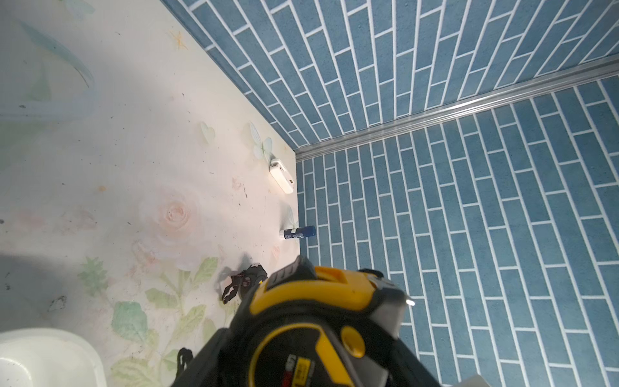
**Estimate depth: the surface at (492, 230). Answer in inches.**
21.3

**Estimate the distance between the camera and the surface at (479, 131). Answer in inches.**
23.4

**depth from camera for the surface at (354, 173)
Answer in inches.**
27.5

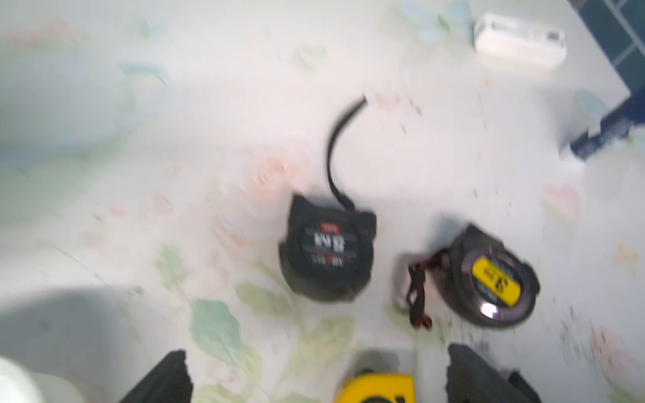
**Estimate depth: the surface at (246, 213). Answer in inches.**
10.6

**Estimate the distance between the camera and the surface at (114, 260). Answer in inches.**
9.4

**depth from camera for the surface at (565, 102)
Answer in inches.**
14.7

